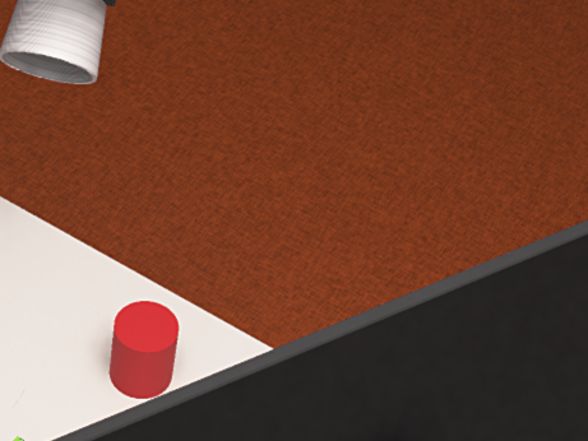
| sensor-to-cup seen at (58, 23) distance (centimeters) | 120 |
| the cylinder seen at (143, 349) distance to camera (centimeters) | 122 |
| the surface at (540, 431) depth (centimeters) | 103 |
| the surface at (480, 184) vs the surface at (152, 357) farther | surface at (480, 184) |
| depth of the surface at (301, 241) (centimeters) | 242 |
